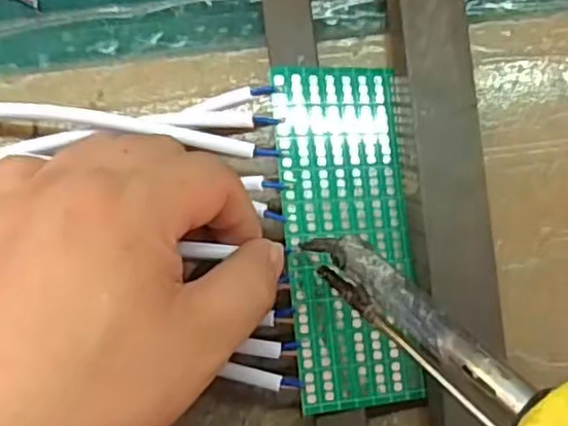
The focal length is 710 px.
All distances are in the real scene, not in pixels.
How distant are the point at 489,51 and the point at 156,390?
20.2 centimetres

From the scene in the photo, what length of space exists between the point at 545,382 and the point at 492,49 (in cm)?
14.4

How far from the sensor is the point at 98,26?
318mm

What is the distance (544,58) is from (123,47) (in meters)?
0.182

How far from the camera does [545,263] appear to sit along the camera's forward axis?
0.957 feet

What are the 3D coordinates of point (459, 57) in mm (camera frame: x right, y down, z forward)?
(73, -64, 291)

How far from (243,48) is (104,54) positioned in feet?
0.194

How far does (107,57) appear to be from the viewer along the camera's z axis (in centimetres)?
31.5

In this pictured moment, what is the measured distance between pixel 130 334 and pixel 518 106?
0.193 meters

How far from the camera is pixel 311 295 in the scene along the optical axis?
0.271 meters

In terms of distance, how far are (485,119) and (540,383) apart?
0.113m

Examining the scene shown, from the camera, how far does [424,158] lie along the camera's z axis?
0.278 meters

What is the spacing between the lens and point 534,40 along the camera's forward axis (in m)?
0.308

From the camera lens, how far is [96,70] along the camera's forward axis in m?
0.313

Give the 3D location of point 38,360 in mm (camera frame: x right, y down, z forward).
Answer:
(-64, 39, 194)

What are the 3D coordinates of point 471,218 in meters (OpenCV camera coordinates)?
(0.075, 0.002, 0.277)

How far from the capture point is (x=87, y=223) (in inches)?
7.99

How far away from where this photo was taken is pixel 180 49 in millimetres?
315
